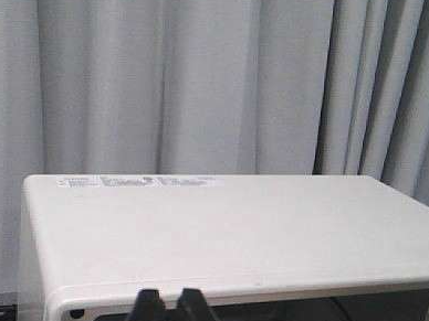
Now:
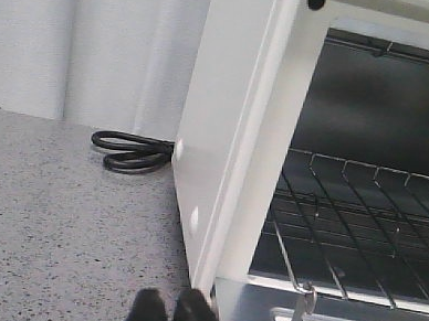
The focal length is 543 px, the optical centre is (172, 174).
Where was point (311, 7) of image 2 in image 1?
[74, 317]
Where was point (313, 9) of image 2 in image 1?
[76, 318]
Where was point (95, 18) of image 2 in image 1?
out of view
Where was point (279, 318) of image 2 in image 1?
out of view
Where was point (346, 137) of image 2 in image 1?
hidden
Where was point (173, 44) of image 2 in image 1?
[5, 211]
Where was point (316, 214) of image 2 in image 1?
out of view
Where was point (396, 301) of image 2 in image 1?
out of view
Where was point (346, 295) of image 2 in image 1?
out of view
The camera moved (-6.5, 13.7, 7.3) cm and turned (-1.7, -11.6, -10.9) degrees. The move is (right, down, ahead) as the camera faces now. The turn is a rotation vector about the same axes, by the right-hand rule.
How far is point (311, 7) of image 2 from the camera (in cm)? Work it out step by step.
Match in image 1: (74, 317)
Lens distortion: small
Corrected for the turn = (74, 317) rotated by (1.7, 11.6, 10.9) degrees = (162, 287)
Parallax in y = 287 - 7 = 280 px
Pixels from centre = 287 - 174 = 113 px
Depth = (focal length * move down - pixels from centre * move ahead) / parallax = (543 * 13.7 - 113 * 7.3) / 280 = (7439.1 - 824.9) / 280 = 6614.2 / 280 = 23.6 cm
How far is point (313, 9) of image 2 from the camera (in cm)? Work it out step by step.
Match in image 1: (76, 318)
Lens distortion: small
Corrected for the turn = (76, 318) rotated by (1.7, 11.6, 10.9) degrees = (163, 288)
Parallax in y = 288 - 9 = 279 px
Pixels from centre = 288 - 174 = 114 px
Depth = (focal length * move down - pixels from centre * move ahead) / parallax = (543 * 13.7 - 114 * 7.3) / 279 = (7439.1 - 832.2) / 279 = 6606.9 / 279 = 23.7 cm
